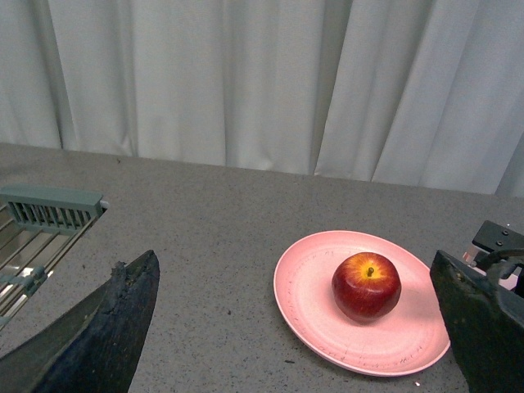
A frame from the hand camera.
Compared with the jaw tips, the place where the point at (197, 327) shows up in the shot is lower.
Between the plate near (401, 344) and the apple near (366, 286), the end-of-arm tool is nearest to the apple.
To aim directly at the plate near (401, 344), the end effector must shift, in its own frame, down.
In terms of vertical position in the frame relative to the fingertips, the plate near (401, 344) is further down.
